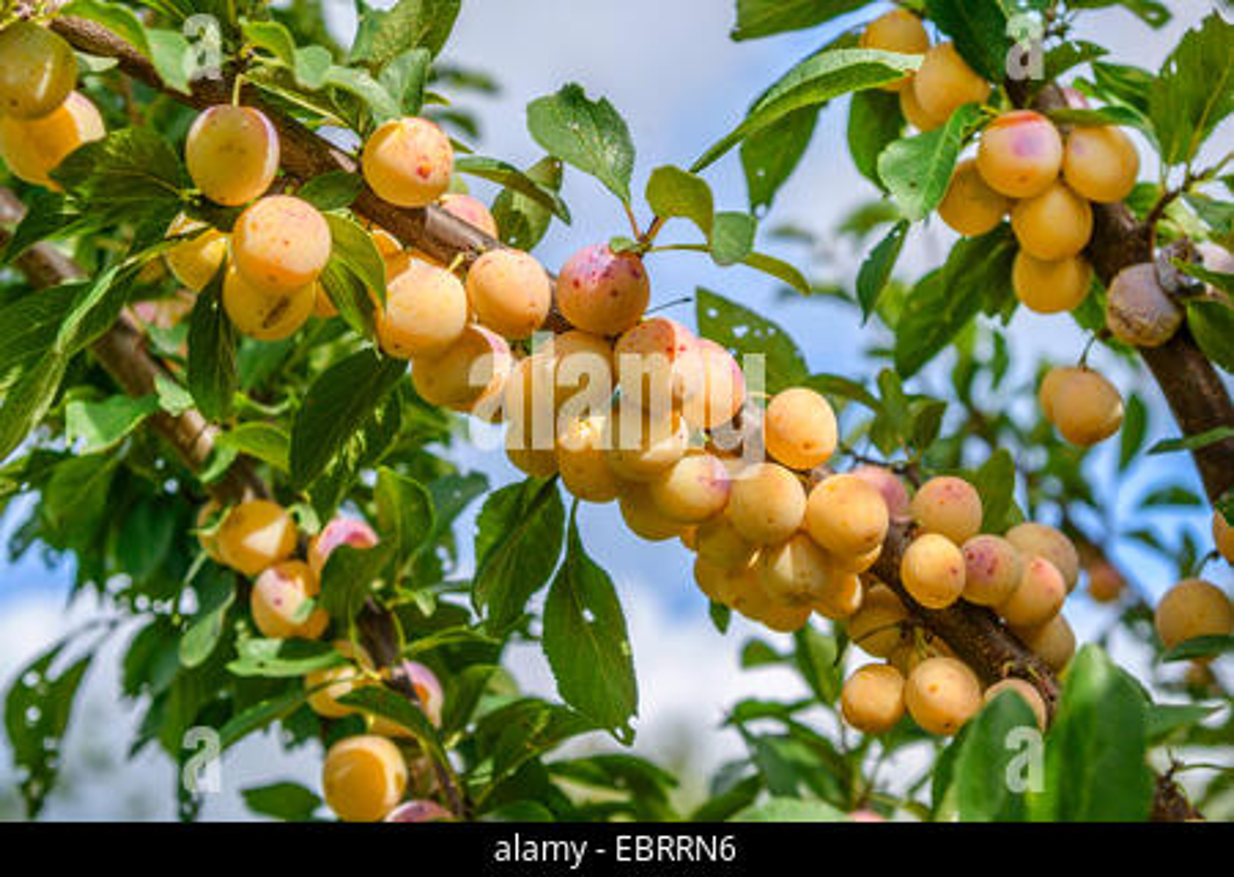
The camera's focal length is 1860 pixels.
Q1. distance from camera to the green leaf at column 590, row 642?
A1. about 20.5 in

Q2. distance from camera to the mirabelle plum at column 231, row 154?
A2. about 17.4 in

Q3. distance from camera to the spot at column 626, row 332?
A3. about 18.2 in

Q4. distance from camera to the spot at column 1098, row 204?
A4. about 22.8 in

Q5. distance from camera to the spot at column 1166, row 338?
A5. about 22.2 in

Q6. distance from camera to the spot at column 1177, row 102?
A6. about 22.4 in

